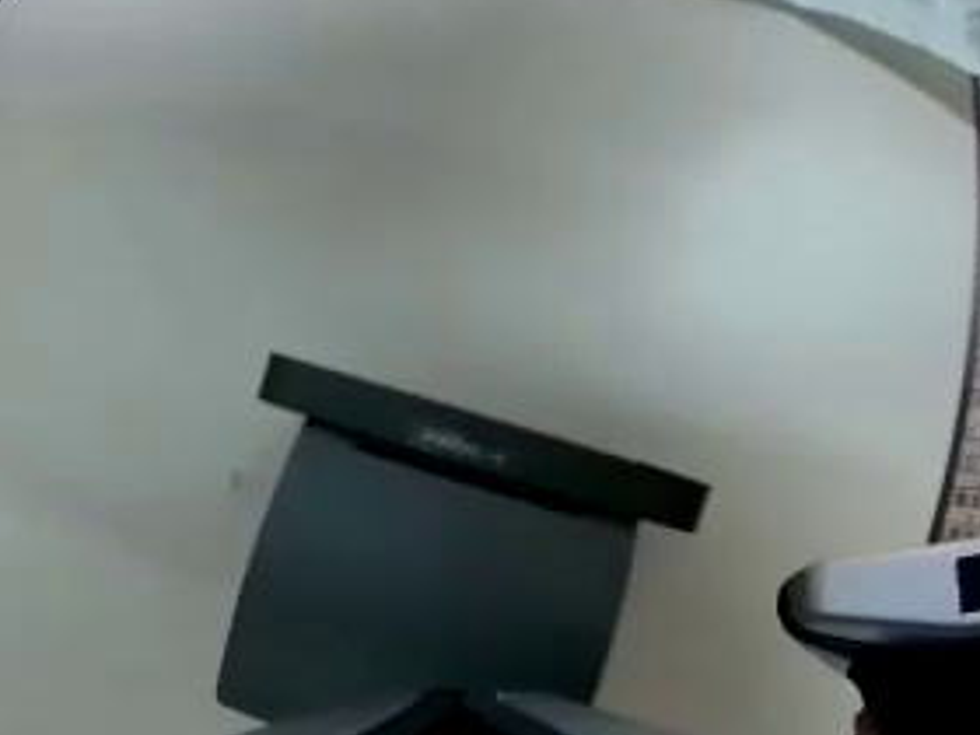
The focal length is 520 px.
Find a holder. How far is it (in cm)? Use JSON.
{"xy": [435, 558], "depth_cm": 17.8}
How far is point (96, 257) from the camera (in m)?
0.31
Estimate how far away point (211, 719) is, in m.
0.29
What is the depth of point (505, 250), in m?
0.29
